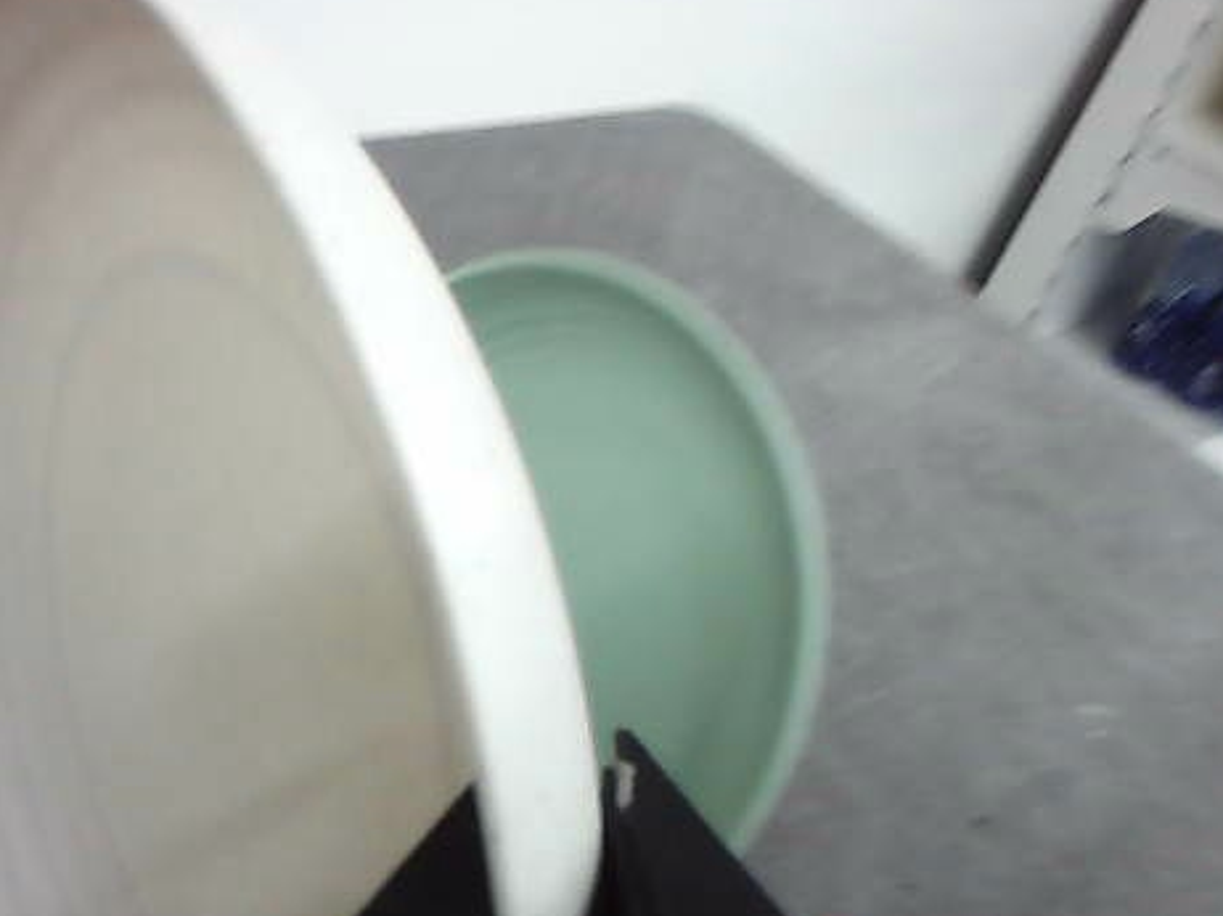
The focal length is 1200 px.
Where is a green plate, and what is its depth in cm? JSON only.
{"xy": [660, 448], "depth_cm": 35.5}
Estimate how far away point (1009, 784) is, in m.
0.499
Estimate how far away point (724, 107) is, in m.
0.985
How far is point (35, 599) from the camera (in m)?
0.208
